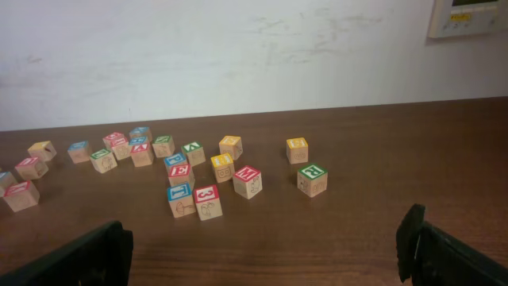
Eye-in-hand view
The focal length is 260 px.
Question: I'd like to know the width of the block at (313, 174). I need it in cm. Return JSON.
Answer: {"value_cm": 4.6}

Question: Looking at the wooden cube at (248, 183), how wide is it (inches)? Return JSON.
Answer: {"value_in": 1.8}

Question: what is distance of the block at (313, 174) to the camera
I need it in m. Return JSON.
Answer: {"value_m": 0.350}

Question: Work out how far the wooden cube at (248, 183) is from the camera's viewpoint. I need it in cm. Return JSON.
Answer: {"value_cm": 35.1}

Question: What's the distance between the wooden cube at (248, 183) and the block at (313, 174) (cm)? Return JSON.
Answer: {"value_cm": 8.9}

